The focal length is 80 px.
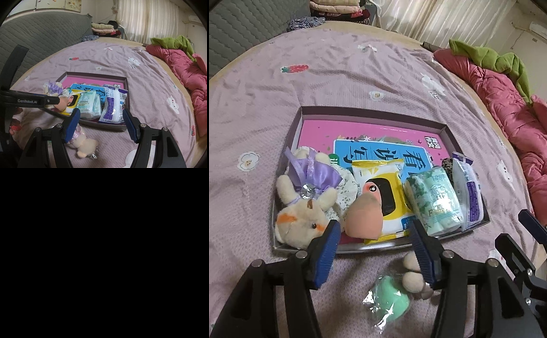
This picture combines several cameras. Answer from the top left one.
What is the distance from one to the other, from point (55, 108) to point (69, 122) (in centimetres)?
18.8

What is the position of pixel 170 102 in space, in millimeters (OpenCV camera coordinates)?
(303, 61, 256)

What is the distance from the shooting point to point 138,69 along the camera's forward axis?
42.7 centimetres

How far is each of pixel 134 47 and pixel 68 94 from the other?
36.47 inches

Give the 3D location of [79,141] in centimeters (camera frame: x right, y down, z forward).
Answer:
(-4.9, 11.7, 14.3)

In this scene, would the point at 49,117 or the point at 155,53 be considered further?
the point at 155,53

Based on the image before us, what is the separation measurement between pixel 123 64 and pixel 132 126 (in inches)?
17.11

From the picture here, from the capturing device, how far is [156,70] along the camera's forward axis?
436 millimetres

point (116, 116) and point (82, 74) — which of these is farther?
point (82, 74)

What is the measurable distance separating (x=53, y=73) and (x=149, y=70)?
587 mm

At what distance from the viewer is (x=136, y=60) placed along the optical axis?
0.525 meters

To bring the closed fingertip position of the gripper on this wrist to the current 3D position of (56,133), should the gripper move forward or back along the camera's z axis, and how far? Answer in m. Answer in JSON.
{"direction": "back", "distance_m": 0.069}

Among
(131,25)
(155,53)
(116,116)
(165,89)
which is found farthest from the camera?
(131,25)

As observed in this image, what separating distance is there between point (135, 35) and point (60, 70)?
2639 millimetres

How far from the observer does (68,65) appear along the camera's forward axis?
18.23 inches

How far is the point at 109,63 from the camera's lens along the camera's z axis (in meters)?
0.470

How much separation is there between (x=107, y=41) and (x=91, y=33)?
0.663 meters

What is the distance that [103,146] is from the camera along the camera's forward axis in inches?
6.33

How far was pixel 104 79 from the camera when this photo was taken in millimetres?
362

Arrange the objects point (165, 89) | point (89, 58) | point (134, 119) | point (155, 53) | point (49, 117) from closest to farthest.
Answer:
point (134, 119) < point (49, 117) < point (165, 89) < point (89, 58) < point (155, 53)

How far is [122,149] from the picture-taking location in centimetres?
15.0

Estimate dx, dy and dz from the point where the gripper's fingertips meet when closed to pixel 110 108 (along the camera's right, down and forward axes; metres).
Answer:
(0.018, 0.011, 0.055)

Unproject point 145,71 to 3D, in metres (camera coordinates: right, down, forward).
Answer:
(0.261, -0.099, 0.419)

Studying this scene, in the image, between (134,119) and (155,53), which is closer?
(134,119)

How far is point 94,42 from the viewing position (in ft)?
2.875

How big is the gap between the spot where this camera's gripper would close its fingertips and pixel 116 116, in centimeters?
6.3

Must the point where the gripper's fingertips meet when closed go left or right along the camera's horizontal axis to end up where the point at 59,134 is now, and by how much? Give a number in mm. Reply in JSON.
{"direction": "left", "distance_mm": 42}
